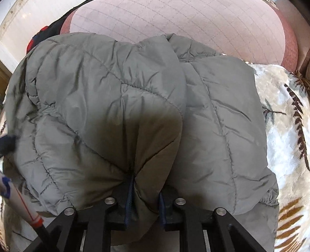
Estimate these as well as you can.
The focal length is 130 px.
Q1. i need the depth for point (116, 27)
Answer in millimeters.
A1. 261mm.

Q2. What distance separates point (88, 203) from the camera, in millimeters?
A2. 85mm.

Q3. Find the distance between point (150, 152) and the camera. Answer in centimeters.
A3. 9.7cm.

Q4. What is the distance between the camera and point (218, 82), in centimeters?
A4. 12.4cm.

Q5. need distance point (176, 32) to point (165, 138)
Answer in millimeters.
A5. 285mm.

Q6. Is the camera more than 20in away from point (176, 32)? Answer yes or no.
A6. No.

